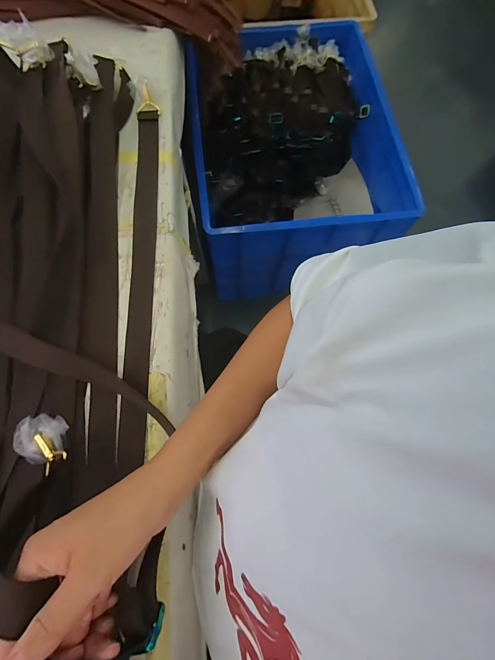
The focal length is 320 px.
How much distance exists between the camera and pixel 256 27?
1.23m

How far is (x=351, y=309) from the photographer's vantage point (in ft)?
0.55

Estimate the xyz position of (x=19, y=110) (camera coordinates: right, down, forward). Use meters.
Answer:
(-0.340, -0.327, 0.470)

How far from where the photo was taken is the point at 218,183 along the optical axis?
4.275 feet

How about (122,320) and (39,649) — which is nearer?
(39,649)

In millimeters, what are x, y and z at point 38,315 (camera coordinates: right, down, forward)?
(-282, -20, 427)

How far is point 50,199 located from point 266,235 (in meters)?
0.59

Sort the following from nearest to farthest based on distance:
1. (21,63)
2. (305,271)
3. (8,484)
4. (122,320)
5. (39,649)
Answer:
1. (39,649)
2. (305,271)
3. (8,484)
4. (122,320)
5. (21,63)

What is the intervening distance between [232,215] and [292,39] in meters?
0.65

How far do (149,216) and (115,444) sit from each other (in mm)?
334

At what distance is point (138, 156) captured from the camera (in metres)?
0.53

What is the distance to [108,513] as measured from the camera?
0.22 metres

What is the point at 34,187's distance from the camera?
0.46m

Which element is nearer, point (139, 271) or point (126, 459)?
point (126, 459)

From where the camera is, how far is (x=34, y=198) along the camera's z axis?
0.46 meters

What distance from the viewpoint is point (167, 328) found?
1.441 ft

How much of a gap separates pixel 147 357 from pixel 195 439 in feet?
0.60

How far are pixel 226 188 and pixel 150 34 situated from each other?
670 mm

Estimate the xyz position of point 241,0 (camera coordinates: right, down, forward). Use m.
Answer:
(-0.027, -1.612, 1.547)

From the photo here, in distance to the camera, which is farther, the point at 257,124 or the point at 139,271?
the point at 257,124

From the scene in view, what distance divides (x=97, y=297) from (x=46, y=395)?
14.4cm

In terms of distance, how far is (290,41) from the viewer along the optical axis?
114.0 centimetres

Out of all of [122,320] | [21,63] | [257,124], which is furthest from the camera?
[257,124]
